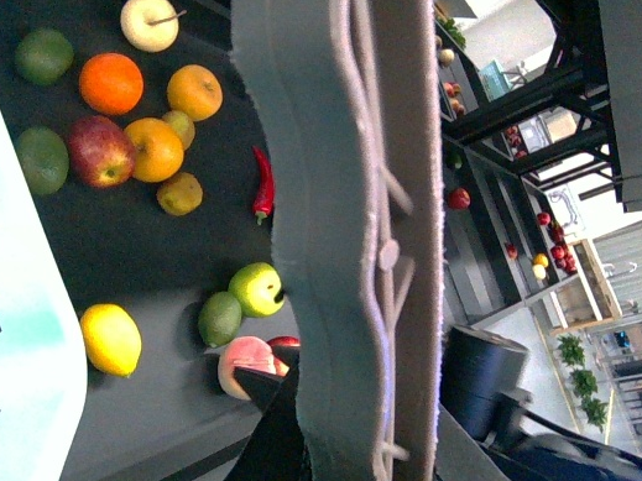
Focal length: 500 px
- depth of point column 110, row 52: 69 cm.
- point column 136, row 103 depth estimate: 69 cm.
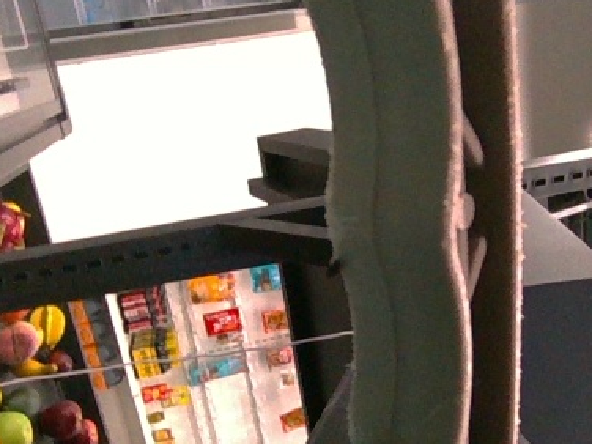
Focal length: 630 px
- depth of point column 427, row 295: 6 cm.
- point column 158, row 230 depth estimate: 69 cm.
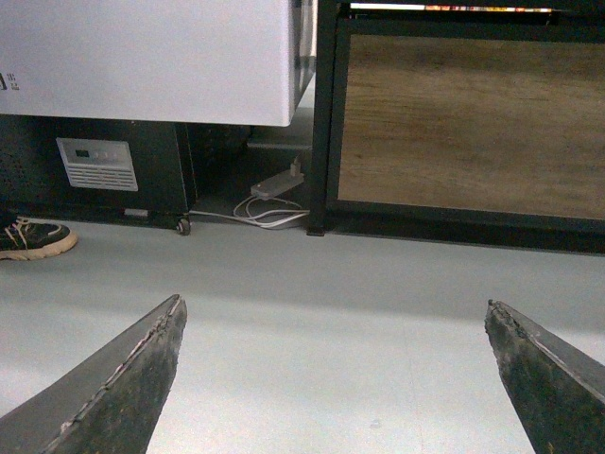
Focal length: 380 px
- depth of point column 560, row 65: 79 cm.
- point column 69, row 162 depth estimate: 102 cm.
